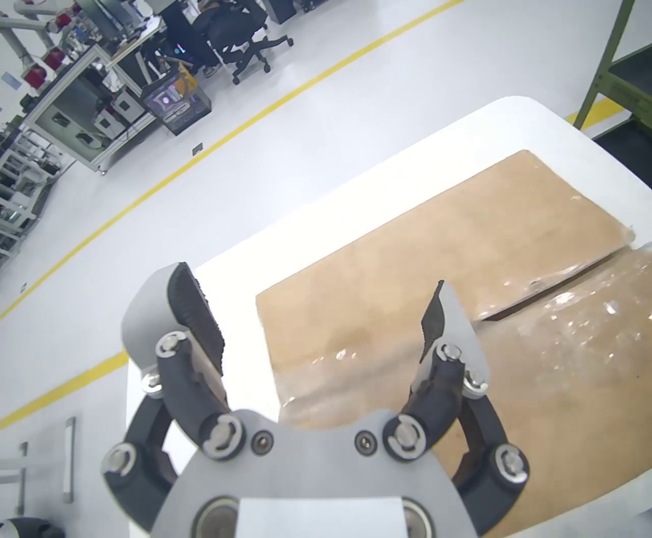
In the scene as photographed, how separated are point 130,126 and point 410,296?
3.512 meters

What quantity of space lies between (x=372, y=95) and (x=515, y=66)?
2.600 feet

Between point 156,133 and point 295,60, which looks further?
point 156,133

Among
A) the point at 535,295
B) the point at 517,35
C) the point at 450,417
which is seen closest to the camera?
the point at 450,417

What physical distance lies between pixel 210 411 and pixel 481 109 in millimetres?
610

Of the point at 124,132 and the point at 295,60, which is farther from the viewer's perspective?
the point at 124,132

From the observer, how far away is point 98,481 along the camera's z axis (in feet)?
3.814

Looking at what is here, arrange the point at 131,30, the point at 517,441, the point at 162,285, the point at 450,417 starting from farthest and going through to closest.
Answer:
the point at 131,30 → the point at 517,441 → the point at 162,285 → the point at 450,417

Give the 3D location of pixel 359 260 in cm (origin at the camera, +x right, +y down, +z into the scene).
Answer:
(4.2, -1.0, 24.1)

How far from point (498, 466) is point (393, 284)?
0.166 m

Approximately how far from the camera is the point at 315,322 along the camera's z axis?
234 mm

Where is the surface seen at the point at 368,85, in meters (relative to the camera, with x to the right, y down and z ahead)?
(0.335, -1.237, 1.574)

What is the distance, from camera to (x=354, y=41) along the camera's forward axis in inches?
72.67

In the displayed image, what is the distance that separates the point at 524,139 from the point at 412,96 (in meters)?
1.304

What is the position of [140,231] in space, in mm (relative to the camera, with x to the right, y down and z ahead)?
(-1447, -327, 1936)

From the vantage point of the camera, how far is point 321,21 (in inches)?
86.74

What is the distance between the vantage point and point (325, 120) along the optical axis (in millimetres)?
1592

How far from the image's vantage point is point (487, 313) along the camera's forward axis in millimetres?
182

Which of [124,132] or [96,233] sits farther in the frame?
[124,132]

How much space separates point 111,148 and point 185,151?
4.014 feet

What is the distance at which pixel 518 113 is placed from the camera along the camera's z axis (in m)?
0.406

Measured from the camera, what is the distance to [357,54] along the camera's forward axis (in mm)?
1762

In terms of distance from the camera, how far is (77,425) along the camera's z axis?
1371mm
